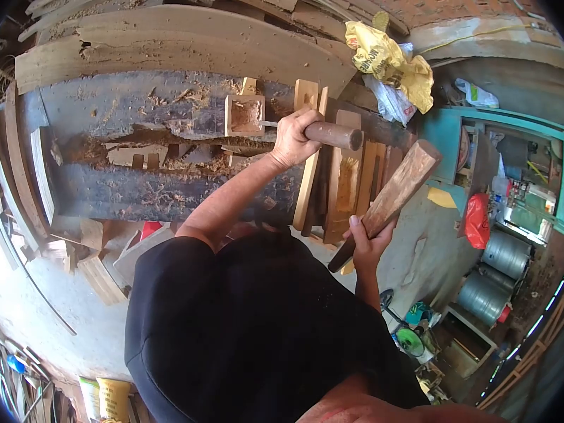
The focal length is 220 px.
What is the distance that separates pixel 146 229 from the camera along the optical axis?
27.96 inches

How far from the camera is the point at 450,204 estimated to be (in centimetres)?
205.6

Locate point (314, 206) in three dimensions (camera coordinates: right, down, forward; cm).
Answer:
(9.6, -1.4, 63.1)

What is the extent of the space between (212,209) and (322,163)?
0.37 meters

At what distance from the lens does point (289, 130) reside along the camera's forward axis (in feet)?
1.09

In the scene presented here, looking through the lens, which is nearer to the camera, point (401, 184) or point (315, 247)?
point (401, 184)

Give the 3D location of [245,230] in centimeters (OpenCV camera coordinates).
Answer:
(-7.4, 3.8, 43.7)

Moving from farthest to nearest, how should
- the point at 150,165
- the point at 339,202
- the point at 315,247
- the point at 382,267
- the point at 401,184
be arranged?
the point at 382,267
the point at 315,247
the point at 339,202
the point at 150,165
the point at 401,184

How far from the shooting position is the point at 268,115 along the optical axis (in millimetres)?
521

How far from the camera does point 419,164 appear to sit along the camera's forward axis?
0.724 ft

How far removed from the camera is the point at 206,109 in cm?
46.1

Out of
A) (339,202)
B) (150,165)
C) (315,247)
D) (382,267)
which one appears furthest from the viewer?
(382,267)

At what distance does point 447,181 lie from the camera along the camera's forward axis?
1230mm

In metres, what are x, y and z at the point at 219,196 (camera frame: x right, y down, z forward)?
(-0.103, -0.025, 0.346)

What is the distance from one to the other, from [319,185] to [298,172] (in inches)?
2.93

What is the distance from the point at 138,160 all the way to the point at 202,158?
609 mm

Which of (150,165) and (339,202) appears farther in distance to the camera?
(339,202)

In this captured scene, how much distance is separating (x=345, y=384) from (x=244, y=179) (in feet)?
1.06

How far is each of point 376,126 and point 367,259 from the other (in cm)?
48.0

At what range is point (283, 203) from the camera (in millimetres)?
607

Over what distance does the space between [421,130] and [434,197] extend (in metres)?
0.90

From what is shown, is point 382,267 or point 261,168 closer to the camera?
point 261,168

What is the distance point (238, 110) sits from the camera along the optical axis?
0.44 metres
